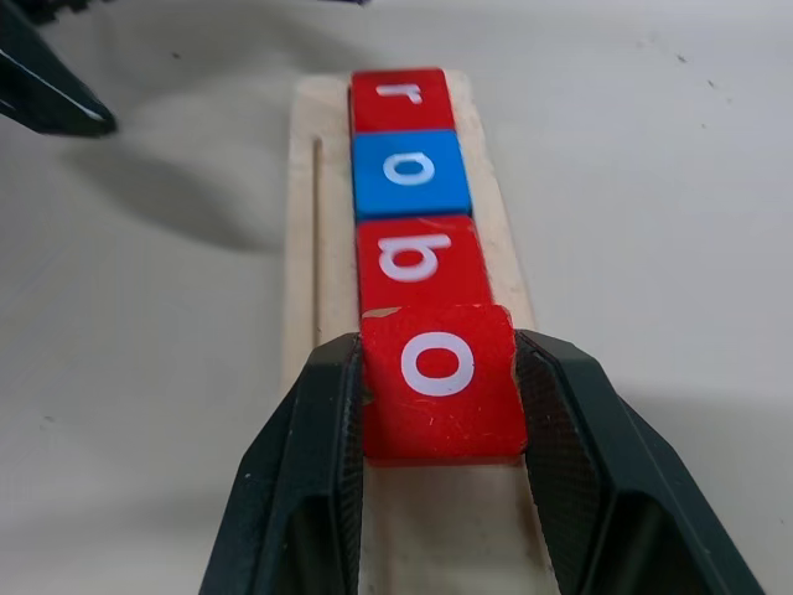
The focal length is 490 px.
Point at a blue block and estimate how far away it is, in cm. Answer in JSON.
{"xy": [409, 174], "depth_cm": 13.0}
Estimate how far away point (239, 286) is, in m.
0.126
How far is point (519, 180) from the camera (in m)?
0.145
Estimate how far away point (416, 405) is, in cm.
9.0
